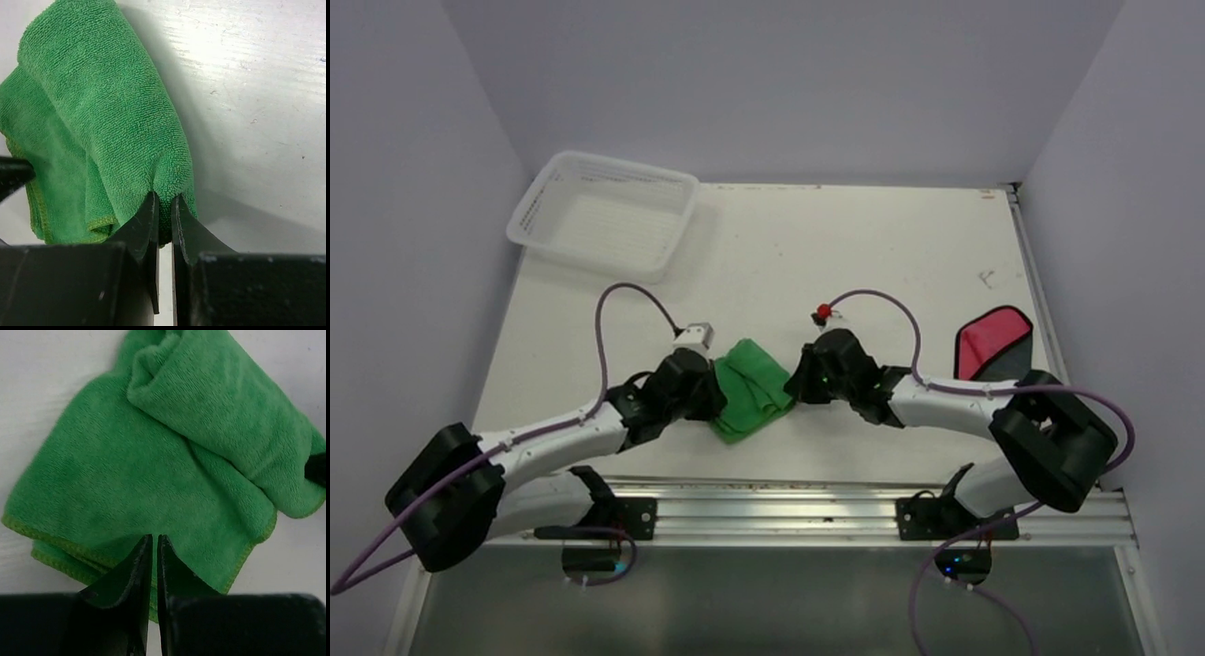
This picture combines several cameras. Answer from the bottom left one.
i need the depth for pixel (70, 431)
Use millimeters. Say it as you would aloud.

One hundred thirty millimetres

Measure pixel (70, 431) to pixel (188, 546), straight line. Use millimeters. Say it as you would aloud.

Ninety-six millimetres

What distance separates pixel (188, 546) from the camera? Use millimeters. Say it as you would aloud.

One hundred sixty-eight millimetres

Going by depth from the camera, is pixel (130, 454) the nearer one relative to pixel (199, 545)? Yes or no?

Yes

